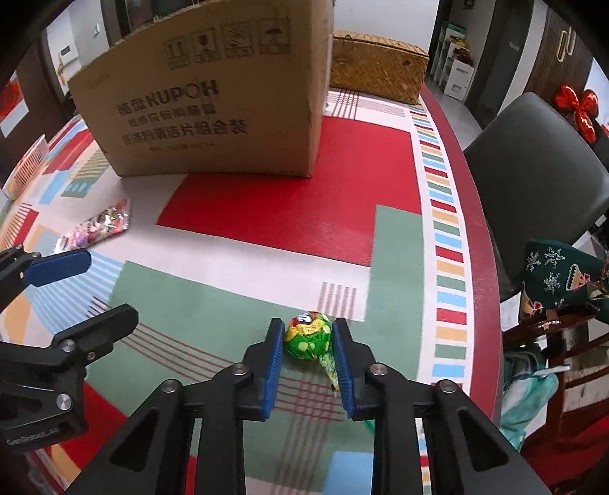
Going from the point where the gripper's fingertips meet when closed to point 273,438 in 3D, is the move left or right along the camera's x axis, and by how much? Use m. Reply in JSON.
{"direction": "left", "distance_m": 0.020}

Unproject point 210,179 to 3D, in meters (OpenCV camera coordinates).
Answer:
(-0.088, -0.074, 0.188)

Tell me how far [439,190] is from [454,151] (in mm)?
93

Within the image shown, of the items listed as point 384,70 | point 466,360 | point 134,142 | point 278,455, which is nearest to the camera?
point 278,455

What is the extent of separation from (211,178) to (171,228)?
2.30 inches

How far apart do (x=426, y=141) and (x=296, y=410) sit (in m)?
0.291

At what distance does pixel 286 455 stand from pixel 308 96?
209 millimetres

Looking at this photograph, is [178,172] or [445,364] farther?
[178,172]

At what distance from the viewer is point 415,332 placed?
130 mm

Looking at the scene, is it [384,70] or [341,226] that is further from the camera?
[384,70]

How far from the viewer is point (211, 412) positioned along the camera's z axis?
0.181ft

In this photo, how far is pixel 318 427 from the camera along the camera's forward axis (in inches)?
4.16

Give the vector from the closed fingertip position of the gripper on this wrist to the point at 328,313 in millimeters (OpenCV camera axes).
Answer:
(11, -6, 7)

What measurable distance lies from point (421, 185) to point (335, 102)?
7.00 inches

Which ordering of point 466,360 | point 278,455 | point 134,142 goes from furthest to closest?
1. point 134,142
2. point 466,360
3. point 278,455

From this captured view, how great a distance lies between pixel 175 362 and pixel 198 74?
0.599 feet

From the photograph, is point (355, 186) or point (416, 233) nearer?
point (416, 233)

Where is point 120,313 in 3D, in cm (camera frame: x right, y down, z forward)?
(-9.5, 2.6, 8.9)

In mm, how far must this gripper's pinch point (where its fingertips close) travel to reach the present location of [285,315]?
17

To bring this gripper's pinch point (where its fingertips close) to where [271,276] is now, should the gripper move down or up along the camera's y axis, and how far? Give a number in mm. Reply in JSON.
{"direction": "up", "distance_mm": 27}

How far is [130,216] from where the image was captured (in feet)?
0.561

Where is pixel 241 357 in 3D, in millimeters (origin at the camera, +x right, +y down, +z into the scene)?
(-39, 55, 124)

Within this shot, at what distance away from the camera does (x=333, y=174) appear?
7.49 inches

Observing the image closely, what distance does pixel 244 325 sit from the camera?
5.21 inches

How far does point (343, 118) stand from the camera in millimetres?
238

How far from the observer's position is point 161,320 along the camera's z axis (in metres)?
0.131

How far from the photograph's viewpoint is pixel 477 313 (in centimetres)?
13.4
